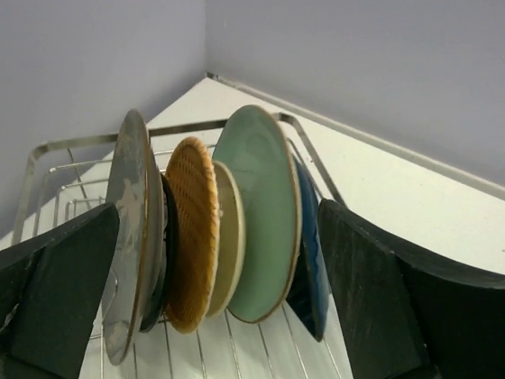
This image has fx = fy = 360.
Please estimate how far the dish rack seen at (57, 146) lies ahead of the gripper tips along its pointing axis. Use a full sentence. Only counting the approach direction, the dish rack seen at (57, 146) is forward of the fingertip plane by 18.6 cm.
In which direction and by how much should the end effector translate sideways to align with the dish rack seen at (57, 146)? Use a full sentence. Measured sideways from the fingers, the position of the dish rack seen at (57, 146) is 18.4 cm left.
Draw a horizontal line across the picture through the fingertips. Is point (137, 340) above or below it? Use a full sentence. Point (137, 340) appears below the fingertips in the picture.
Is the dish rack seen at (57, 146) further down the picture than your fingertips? No.
